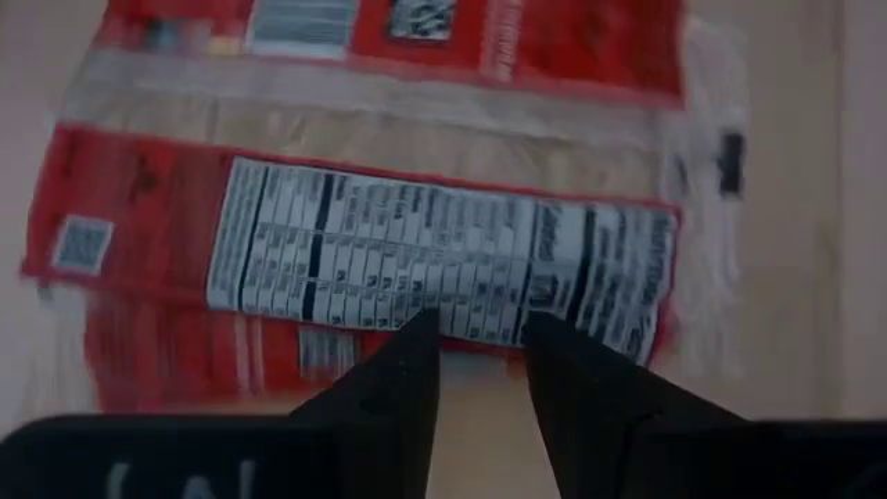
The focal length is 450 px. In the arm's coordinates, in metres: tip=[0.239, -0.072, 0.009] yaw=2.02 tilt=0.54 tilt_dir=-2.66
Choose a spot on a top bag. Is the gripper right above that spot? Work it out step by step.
Top bag: pixel (431, 264)
Where the gripper would land: (488, 332)
Gap right in the picture ≈ -0.014 m
Gap up in the picture ≈ 0.017 m
Picture right, in the arm's axes = (cos(yaw), sin(yaw)) = (cos(2.02), sin(2.02)) = (-0.434, 0.901)
Picture up, in the arm's axes = (-sin(yaw), cos(yaw)) = (-0.901, -0.434)
Move = gap right · picture right + gap up · picture up = -0.014 · (-0.434, 0.901) + 0.017 · (-0.901, -0.434) = (-0.009, -0.020) m
Target = tip + move = (0.239, -0.072) + (-0.009, -0.020) = (0.230, -0.092) m
Length of the move = √((-0.009)² + (-0.020)²) = 0.022 m
Lined up (within 0.02 m)? 0.022 ≥ 0.02, so no
